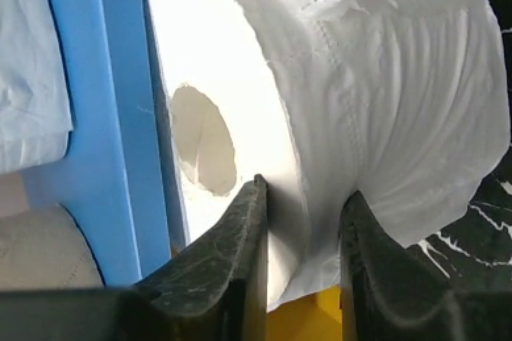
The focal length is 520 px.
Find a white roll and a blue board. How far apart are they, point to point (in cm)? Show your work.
White roll: at (349, 92), depth ≈ 13.1 cm
Blue board: at (99, 13), depth ≈ 14.4 cm
Difference across the image ≈ 7.3 cm
Depth difference = 14.4 - 13.1 = 1.3 cm
Total distance = √(difference across the image² + depth difference²) = √(7.3² + 1.3²) = 7.4 cm
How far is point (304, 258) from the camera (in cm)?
13.7
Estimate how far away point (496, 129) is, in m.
0.18
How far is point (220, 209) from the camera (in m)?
0.17
